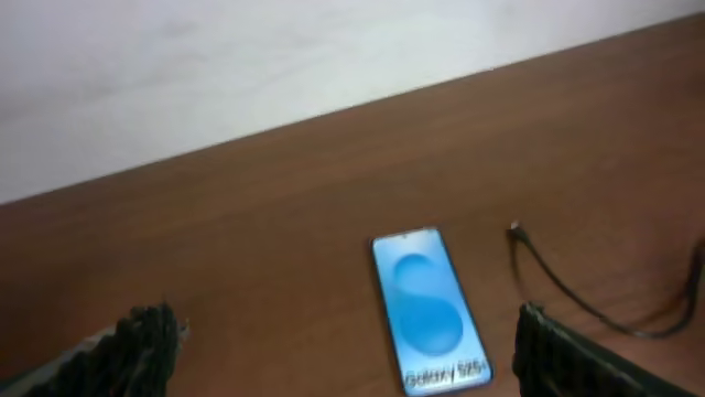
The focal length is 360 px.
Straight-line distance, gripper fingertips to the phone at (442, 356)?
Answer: 24.6 cm
